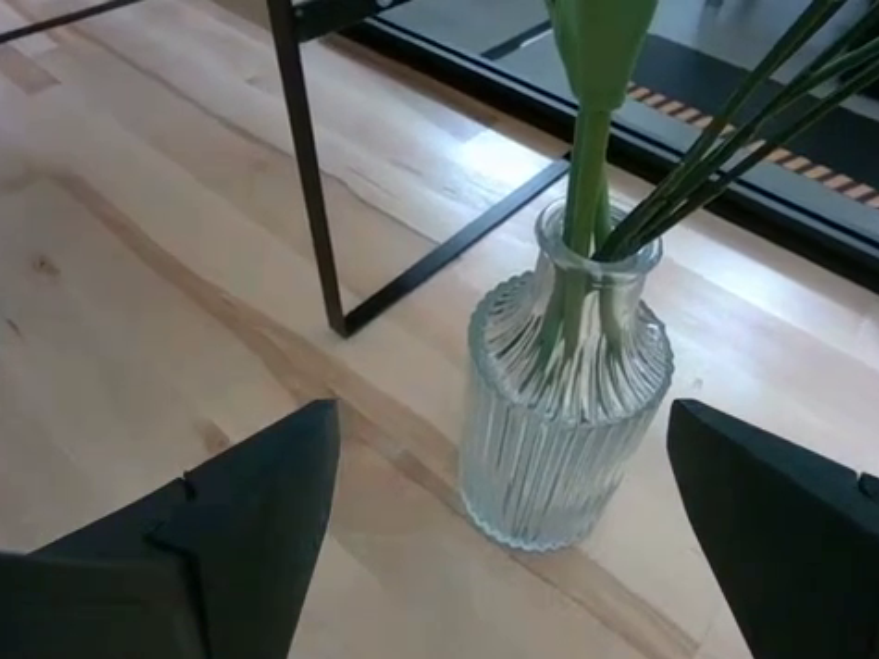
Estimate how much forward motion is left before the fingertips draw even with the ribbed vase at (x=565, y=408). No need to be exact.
Looks like 5 cm.
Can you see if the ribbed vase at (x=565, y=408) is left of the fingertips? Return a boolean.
false
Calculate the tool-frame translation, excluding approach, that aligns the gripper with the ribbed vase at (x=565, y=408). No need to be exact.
Shift 2 cm right and 2 cm down.
